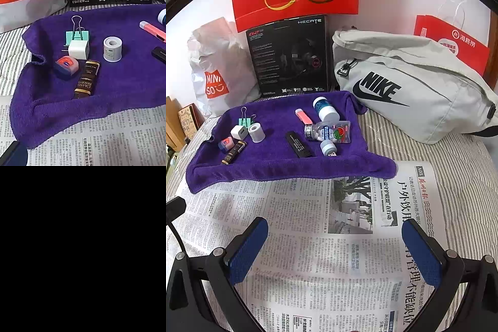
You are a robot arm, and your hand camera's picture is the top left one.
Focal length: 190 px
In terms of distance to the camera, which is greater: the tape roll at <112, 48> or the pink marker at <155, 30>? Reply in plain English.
Seen from the camera, of the tape roll at <112, 48> and the pink marker at <155, 30> the further one is the pink marker.
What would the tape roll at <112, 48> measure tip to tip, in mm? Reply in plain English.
The physical length of the tape roll at <112, 48> comes to roughly 41 mm.
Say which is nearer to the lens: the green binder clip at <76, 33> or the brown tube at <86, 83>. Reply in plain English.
Of the green binder clip at <76, 33> and the brown tube at <86, 83>, the shallower in depth is the brown tube.
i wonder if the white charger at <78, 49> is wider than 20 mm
yes
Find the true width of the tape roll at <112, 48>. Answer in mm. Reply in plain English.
A gripper closing on the tape roll at <112, 48> needs an opening of about 28 mm.
